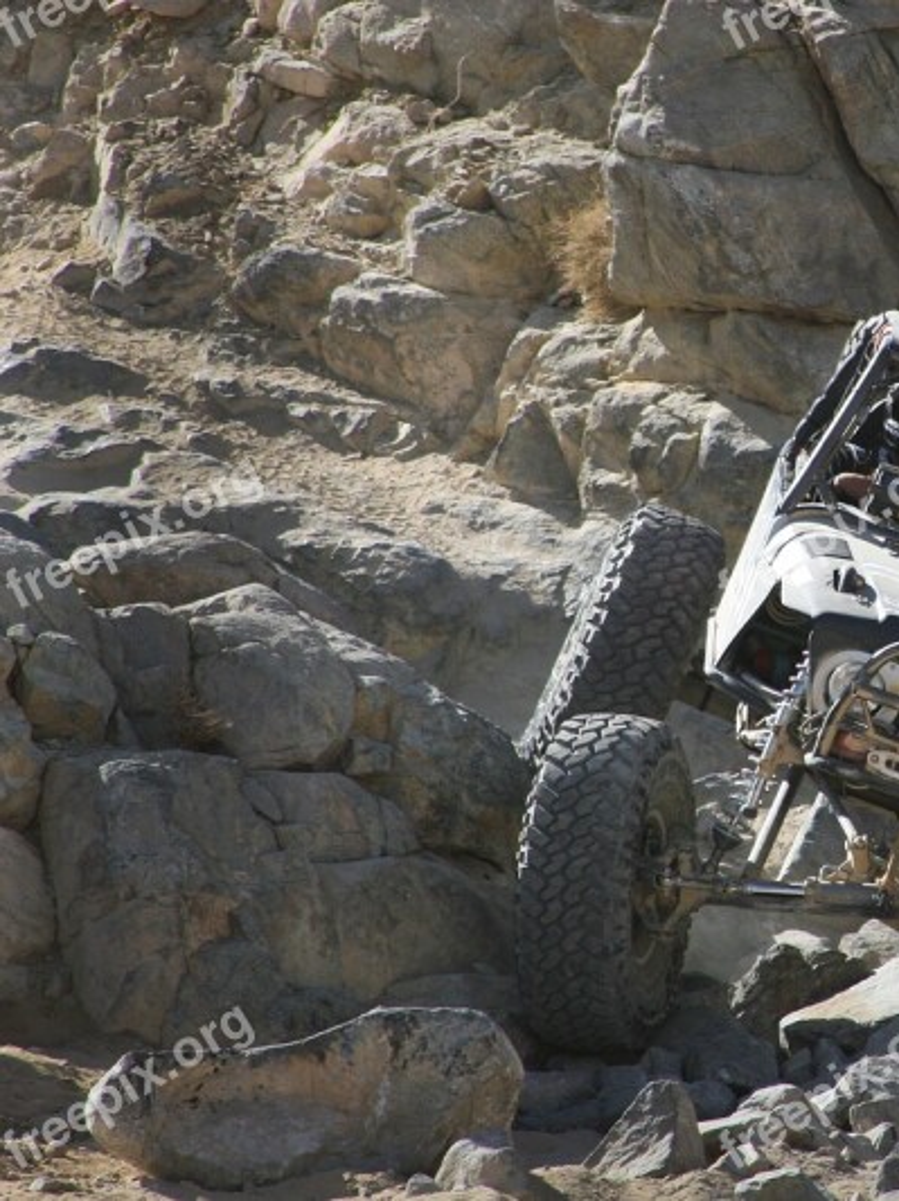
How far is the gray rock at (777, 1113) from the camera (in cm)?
1316.8
